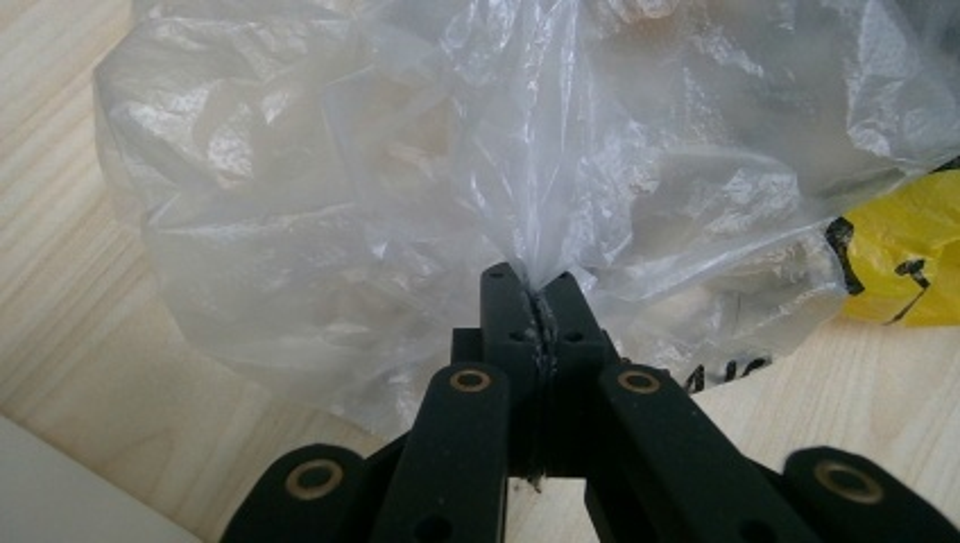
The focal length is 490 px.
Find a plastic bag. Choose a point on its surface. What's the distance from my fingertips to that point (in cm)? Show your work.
Where the fingertips would meet: at (524, 299), depth ~ 11.2 cm
Plastic bag: at (433, 191), depth ~ 11.0 cm
Forward = object depth - fingertip depth = 11.0 - 11.2 = -0.2 cm
Right of the fingertips ~ -2.1 cm
Down from the fingertips ~ -2.4 cm
Distance = sqrt(forward**2 + right**2 + down**2) = sqrt((-0.2)**2 + (-2.1)**2 + (-2.4)**2) = 3.2 cm
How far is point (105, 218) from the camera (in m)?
0.130
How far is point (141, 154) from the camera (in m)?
0.103
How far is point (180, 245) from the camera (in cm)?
10.1
